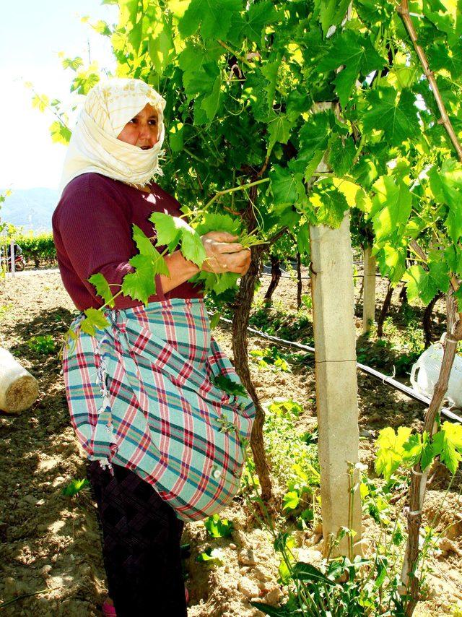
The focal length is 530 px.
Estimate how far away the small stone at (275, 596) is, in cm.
204.5
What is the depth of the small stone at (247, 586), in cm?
213.1
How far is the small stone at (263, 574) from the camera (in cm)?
223.8
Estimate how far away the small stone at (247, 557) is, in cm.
236.4
